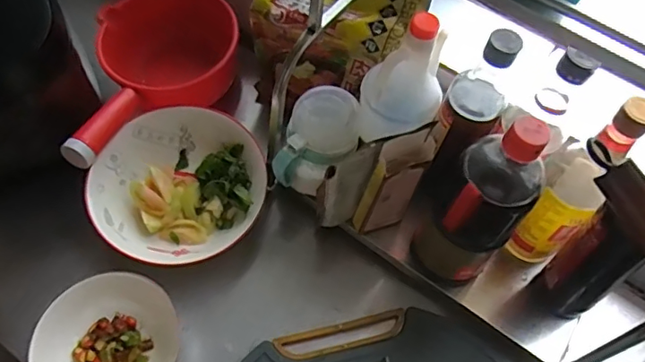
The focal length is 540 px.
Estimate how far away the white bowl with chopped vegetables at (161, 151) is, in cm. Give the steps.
Endpoints: (84, 186), (266, 186)
Real span: about 21.5 cm
Apparent span = 266 - 84 = 182 px
Distance from the camera = focal length * real span / apparent span = 540 * 21.5 / 182 = 63.8 cm
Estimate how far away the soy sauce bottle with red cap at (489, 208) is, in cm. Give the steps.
Endpoints: (535, 117), (439, 276)
Real span: about 18.5 cm
Apparent span = sqrt((535 - 439)^2 + (276 - 117)^2) = 186 px
Distance from the camera = focal length * real span / apparent span = 540 * 18.5 / 186 = 53.7 cm
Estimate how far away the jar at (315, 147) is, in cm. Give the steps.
Endpoints: (339, 87), (298, 192)
Real span: about 12.7 cm
Apparent span = sqrt((339 - 298)^2 + (192 - 87)^2) = 113 px
Distance from the camera = focal length * real span / apparent span = 540 * 12.7 / 113 = 60.7 cm
